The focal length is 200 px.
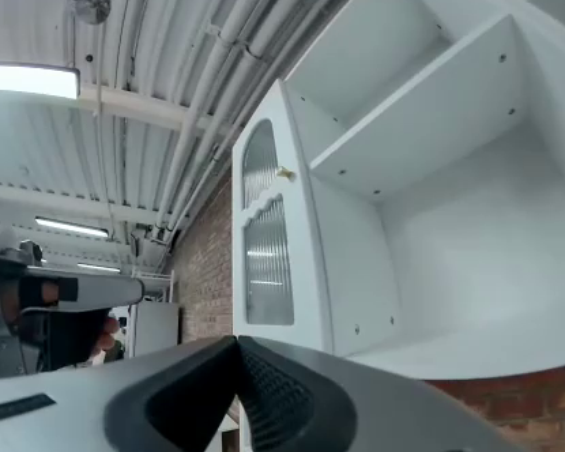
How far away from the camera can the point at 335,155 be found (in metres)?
0.339

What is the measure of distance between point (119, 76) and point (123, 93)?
0.425 feet

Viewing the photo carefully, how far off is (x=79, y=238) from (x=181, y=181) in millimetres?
2972

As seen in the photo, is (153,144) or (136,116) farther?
(153,144)

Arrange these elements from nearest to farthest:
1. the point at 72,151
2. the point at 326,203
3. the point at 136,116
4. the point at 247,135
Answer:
the point at 326,203 < the point at 247,135 < the point at 136,116 < the point at 72,151

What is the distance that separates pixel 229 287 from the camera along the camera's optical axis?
1237 mm

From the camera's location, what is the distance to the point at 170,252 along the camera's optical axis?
11.191 feet

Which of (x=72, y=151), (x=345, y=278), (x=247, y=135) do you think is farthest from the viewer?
(x=72, y=151)

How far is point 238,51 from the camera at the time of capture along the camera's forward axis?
952 millimetres

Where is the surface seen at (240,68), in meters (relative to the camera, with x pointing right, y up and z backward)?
(-0.189, 0.843, -0.937)

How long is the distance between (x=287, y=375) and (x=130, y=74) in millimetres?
1890

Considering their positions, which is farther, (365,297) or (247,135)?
(247,135)

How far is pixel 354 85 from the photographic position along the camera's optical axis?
516mm

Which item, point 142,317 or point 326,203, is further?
point 142,317

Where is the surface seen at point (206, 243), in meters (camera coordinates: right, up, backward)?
(-0.701, -0.156, -1.798)

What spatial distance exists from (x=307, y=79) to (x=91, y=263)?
501.9 centimetres

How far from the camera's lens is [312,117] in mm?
491

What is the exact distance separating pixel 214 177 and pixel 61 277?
6.217 feet

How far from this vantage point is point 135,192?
230.5 centimetres

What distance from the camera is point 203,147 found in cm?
139.3

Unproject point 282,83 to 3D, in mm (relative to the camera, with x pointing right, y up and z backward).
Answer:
(13, 377, -494)

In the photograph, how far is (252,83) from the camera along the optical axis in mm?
1064

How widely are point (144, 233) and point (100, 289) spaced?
3.660m
